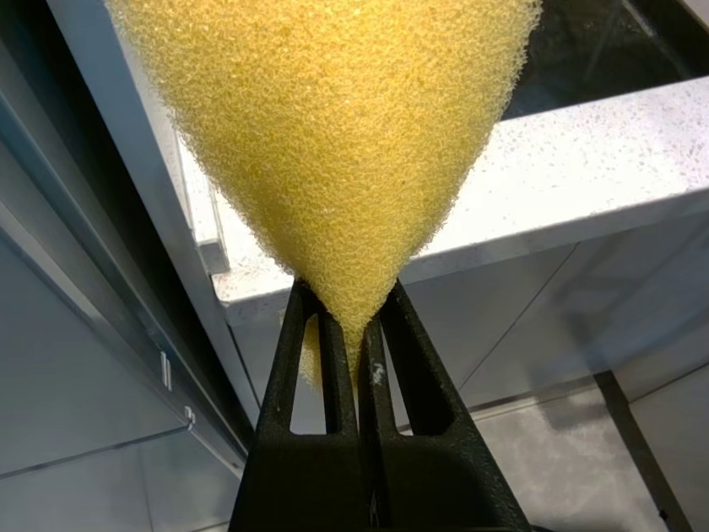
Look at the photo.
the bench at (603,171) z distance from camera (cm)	43.1
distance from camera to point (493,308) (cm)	55.3
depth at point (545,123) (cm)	44.9
